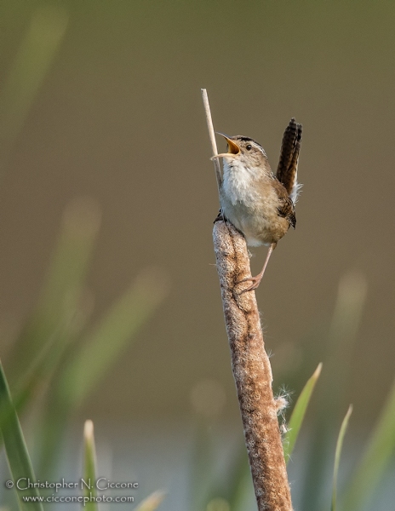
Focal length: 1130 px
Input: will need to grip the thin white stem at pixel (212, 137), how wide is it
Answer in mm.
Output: Approx. 3 millimetres
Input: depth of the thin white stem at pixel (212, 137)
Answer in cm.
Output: Approx. 58.6 centimetres
